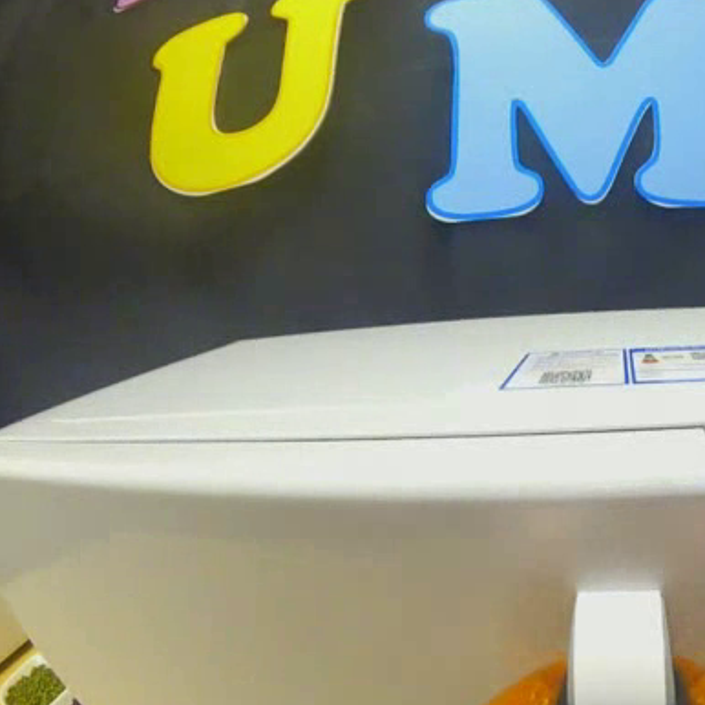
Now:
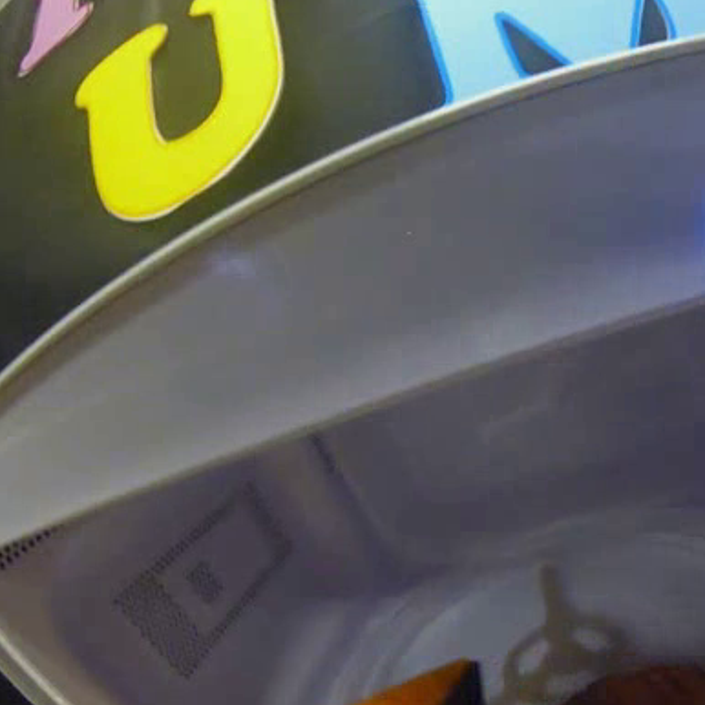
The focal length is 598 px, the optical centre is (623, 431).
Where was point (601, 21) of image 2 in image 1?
[599, 128]
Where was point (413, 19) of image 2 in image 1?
[446, 83]
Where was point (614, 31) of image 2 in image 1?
[606, 141]
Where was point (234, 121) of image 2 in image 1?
[279, 133]
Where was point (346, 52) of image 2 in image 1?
[385, 96]
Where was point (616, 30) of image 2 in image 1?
[609, 140]
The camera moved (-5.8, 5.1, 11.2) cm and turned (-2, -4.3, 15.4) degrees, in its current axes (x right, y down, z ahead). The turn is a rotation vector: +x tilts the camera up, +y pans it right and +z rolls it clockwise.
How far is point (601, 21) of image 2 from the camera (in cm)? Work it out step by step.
Same point in image 1: (599, 128)
Lens distortion: too large to triangulate
Depth ≈ 37.6 cm
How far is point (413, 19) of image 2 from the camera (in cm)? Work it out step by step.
Same point in image 1: (446, 83)
Lens distortion: too large to triangulate
Depth ≈ 36.9 cm
